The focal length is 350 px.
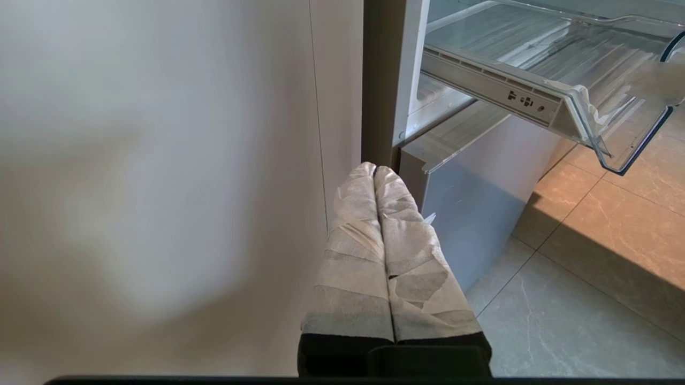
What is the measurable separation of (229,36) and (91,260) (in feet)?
0.652

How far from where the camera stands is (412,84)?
1.352ft

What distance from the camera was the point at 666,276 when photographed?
1.181 meters

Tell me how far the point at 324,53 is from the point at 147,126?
0.170 metres

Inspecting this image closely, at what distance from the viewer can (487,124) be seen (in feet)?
1.637

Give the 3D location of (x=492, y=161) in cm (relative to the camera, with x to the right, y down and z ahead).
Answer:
(24.9, -6.0, 57.6)

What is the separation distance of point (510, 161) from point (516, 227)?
78.6 cm

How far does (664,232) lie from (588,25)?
1.097 meters

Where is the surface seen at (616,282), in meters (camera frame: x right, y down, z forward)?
(0.934, 0.290, 1.170)

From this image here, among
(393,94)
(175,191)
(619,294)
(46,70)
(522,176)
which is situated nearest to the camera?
(46,70)

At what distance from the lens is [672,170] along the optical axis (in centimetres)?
152.5

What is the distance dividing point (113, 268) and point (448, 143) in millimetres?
401

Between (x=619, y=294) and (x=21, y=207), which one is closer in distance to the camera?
(x=21, y=207)

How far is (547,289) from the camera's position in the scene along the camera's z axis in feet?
3.809

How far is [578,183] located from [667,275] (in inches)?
17.91

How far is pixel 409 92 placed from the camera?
41.9cm

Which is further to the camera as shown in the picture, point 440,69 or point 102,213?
point 440,69

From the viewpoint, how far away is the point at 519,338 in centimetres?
105.1

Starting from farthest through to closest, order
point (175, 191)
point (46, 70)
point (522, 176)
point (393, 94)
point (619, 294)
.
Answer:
1. point (619, 294)
2. point (522, 176)
3. point (393, 94)
4. point (175, 191)
5. point (46, 70)

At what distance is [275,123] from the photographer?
32.3 centimetres

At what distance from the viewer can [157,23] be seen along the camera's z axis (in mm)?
215

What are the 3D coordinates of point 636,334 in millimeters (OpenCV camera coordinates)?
(897, 419, 1051)

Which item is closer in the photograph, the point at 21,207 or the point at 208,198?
the point at 21,207
